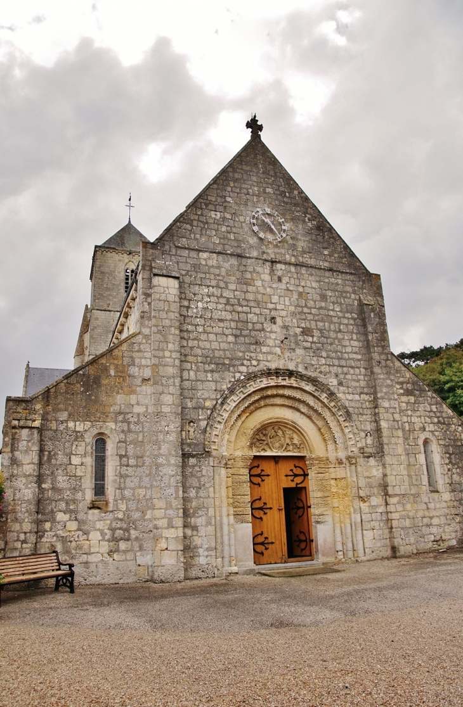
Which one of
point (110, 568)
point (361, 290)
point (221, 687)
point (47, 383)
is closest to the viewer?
point (221, 687)

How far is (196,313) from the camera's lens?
1223 cm

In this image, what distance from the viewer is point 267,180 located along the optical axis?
14.2 m

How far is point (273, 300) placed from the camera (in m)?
13.2

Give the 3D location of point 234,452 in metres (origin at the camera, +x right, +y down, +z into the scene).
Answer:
(0.07, 2.29, 11.91)

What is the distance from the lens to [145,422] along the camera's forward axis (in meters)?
11.1

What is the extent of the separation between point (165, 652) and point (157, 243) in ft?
29.8

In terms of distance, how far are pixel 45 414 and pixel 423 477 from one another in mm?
9827

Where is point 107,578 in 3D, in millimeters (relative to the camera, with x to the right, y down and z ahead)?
(-2414, 4390, 10000)

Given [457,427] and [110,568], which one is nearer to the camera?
[110,568]

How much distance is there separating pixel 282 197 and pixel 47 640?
11.9 m

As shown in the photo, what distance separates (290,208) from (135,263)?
1790 cm

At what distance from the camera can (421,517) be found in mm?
13398

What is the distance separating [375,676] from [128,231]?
30.5 m

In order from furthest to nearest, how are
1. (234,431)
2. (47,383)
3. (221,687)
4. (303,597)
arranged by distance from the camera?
(47,383) → (234,431) → (303,597) → (221,687)

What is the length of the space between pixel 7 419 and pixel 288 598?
6.19 meters

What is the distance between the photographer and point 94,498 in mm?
10359

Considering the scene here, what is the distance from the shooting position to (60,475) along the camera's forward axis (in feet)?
33.4

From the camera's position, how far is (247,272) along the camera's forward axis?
43.0 ft

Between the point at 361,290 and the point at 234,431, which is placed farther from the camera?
the point at 361,290

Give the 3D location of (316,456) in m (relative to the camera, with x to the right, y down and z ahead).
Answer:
(2.13, 2.58, 12.84)

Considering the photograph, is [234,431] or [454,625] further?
[234,431]

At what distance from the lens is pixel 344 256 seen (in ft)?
48.3
